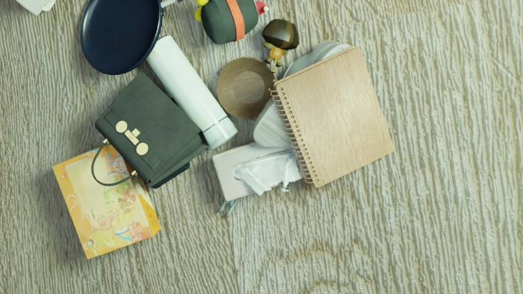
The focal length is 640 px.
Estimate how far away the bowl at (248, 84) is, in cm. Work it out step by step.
Opposite edges: (244, 56), (244, 119)
Real span across the view ≈ 11.7 cm
Span in pixels = 119 - 56 = 63 px
Depth = focal length · real span / span in pixels = 640 · 11.7 / 63 = 118.9 cm
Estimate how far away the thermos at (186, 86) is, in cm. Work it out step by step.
Opposite edges: (155, 43), (225, 142)
Real span across the view ≈ 23.0 cm
Span in pixels = √((225 - 155)² + (142 - 43)²) = 121 px
Depth = focal length · real span / span in pixels = 640 · 23.0 / 121 = 121.7 cm
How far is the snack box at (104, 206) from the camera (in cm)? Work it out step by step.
Opposite edges: (90, 150), (127, 245)
Real span across the view ≈ 20.0 cm
Span in pixels = √((127 - 90)² + (245 - 150)²) = 102 px
Depth = focal length · real span / span in pixels = 640 · 20.0 / 102 = 125.5 cm
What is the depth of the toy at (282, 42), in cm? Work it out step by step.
Opposite edges: (275, 19), (275, 72)
Real span across the view ≈ 9.8 cm
Span in pixels = 72 - 19 = 53 px
Depth = focal length · real span / span in pixels = 640 · 9.8 / 53 = 118.3 cm
